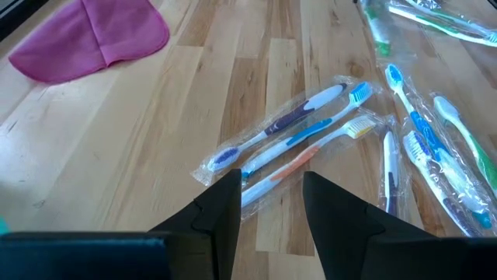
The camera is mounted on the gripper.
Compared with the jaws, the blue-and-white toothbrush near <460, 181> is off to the right.
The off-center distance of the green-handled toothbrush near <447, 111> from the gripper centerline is 190 mm to the right.
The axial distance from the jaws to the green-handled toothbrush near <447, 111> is 152 mm.
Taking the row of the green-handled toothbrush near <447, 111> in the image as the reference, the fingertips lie below it.
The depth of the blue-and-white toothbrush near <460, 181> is 211 mm.
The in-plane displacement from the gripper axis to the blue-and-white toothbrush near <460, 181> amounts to 167 mm to the right and 48 mm down.
